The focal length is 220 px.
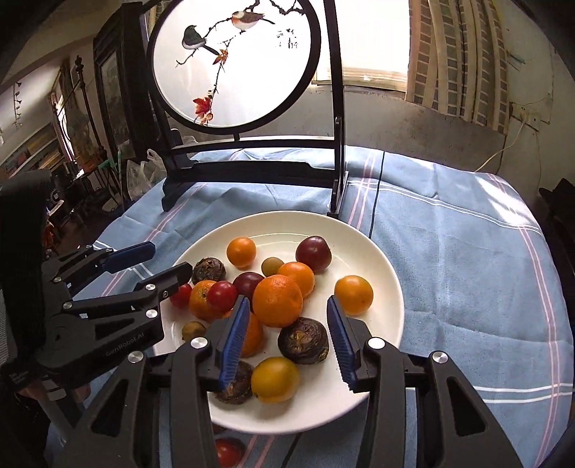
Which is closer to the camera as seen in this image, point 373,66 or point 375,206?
point 375,206

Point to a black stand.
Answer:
[251,158]

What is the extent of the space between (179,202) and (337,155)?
327 mm

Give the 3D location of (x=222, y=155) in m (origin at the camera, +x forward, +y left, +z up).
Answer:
(0.537, 0.175, 0.239)

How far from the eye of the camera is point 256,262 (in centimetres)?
26.8

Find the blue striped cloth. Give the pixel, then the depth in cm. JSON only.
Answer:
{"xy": [467, 270], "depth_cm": 22.3}

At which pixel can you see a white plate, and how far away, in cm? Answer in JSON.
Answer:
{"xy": [359, 255], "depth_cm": 24.0}

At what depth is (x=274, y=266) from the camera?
0.236m

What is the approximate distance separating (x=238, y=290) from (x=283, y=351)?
0.231 ft

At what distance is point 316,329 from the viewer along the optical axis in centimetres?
17.4

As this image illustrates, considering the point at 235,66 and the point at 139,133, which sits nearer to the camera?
the point at 235,66

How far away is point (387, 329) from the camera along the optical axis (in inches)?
6.74

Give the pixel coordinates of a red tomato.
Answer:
(228,451)

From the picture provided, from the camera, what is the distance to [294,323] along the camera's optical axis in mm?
182

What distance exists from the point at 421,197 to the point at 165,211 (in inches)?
19.50

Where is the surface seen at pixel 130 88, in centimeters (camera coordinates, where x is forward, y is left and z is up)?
(84.8, 99.7, 98.2)

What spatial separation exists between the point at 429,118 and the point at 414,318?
2.921ft

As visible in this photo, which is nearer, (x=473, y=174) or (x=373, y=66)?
(x=473, y=174)

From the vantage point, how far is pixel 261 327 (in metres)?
0.182

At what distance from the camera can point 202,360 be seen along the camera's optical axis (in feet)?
0.230

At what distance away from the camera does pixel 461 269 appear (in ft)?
0.744
